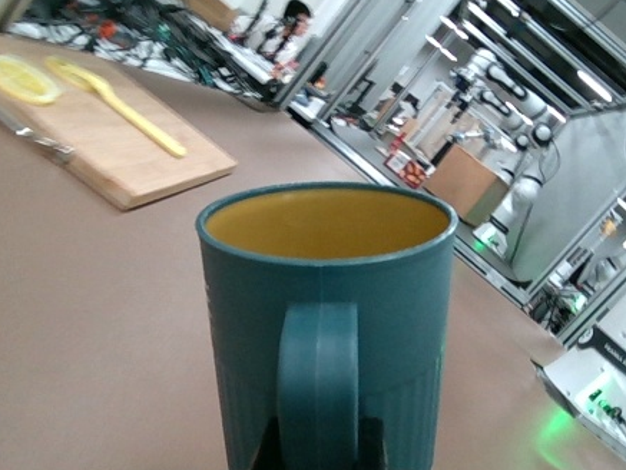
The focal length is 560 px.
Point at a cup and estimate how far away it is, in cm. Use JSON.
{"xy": [327, 275], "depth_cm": 13.9}
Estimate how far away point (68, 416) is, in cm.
25.8
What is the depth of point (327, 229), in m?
0.214
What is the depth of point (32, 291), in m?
0.310
